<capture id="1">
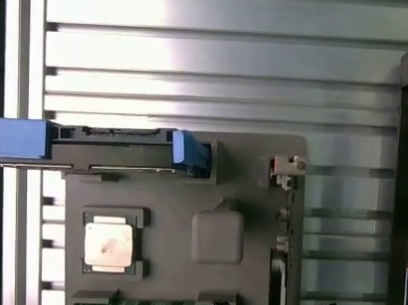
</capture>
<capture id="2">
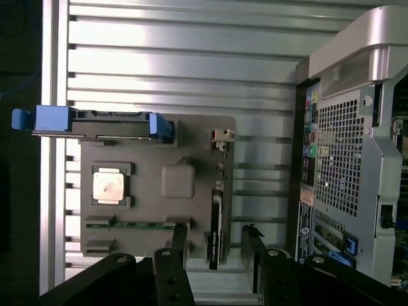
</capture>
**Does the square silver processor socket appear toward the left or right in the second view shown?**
Left.

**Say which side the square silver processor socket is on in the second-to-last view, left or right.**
Left.

